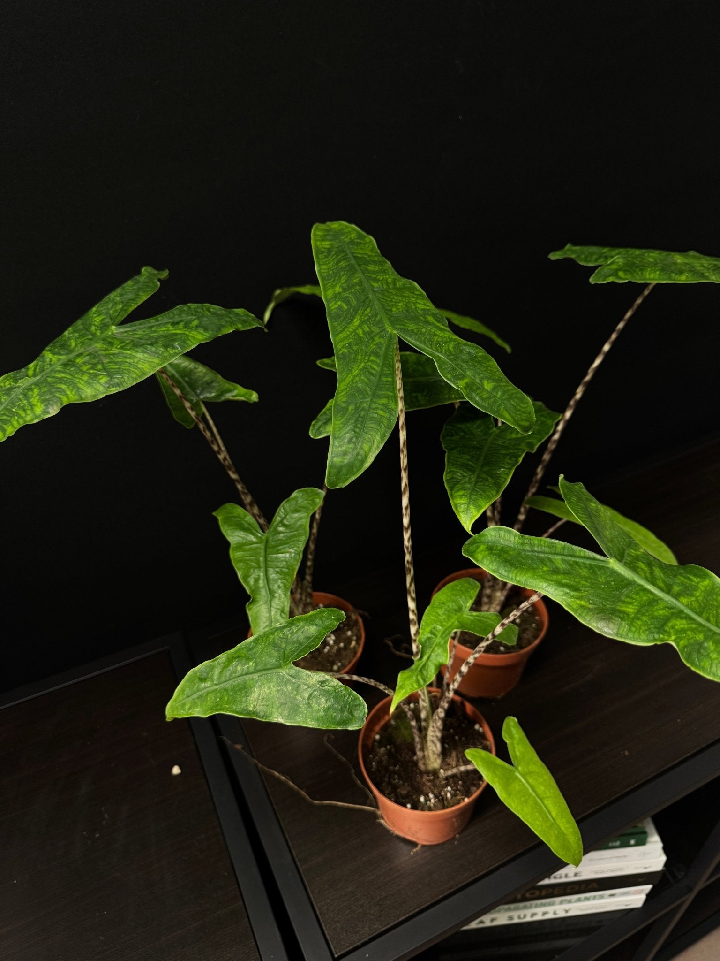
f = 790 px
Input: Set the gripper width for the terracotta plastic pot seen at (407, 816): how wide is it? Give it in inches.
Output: Around 4.4 inches.
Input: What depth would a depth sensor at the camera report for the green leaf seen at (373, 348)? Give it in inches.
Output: Around 20.7 inches.
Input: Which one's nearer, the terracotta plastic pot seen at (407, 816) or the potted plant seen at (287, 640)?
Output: The potted plant.
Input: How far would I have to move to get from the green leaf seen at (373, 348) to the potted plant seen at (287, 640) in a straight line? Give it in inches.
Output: Around 8.9 inches.
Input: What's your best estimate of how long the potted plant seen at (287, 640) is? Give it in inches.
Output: Around 17.8 inches.
